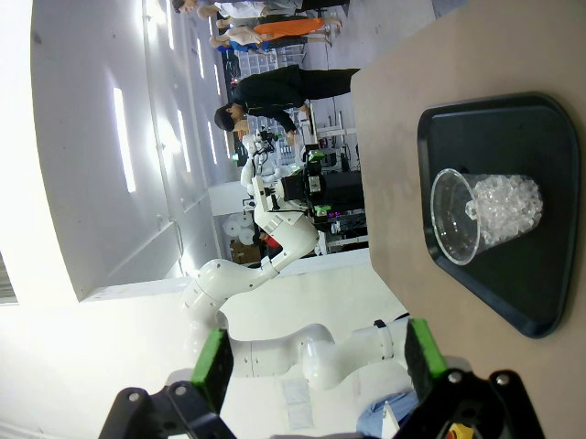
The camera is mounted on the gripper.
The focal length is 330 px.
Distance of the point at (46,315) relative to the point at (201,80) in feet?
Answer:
18.0
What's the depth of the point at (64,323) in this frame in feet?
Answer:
5.9
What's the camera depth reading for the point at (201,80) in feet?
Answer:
19.4
